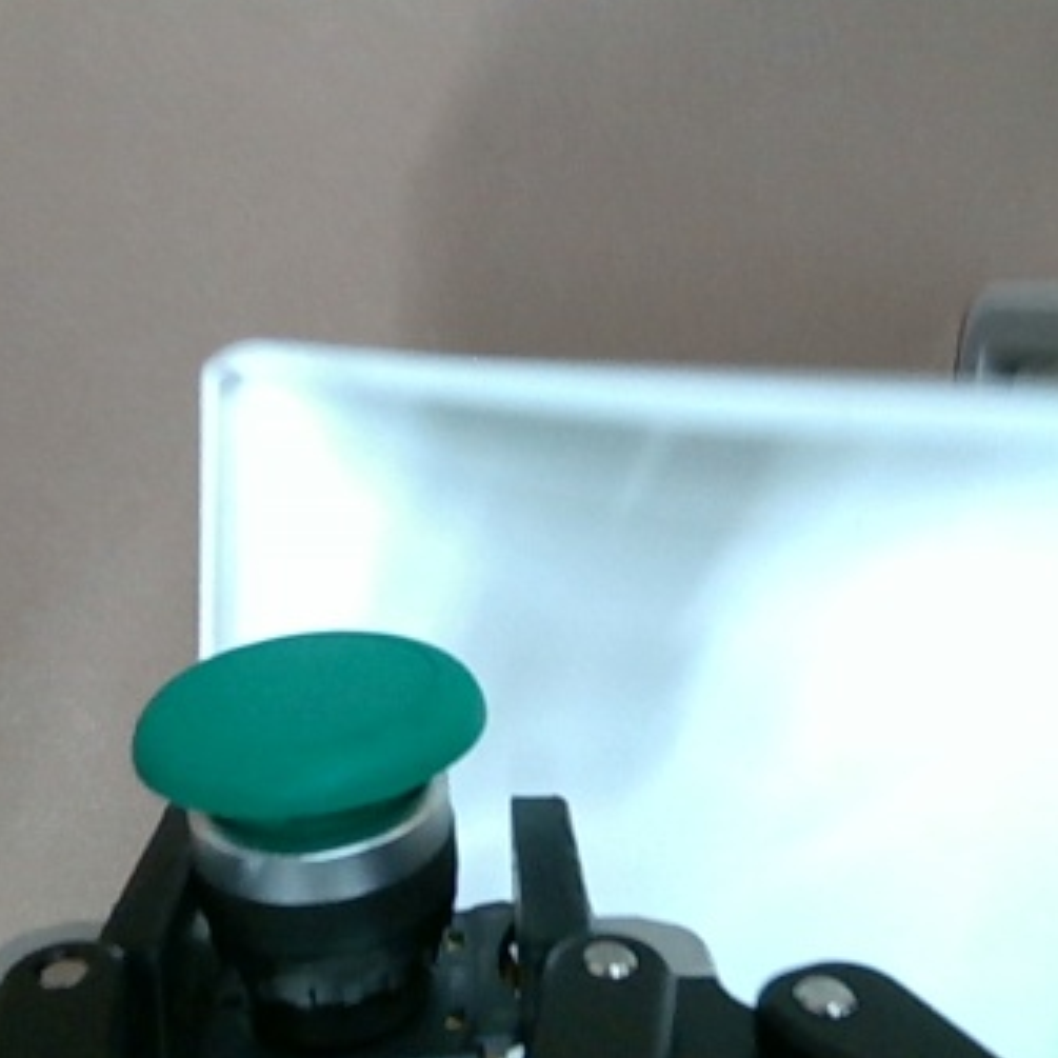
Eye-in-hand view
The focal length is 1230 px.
estimated width of the tiny green-capped push button at <301, 737> (m): 0.036
measured depth of the tiny green-capped push button at <301, 737> (m): 0.126
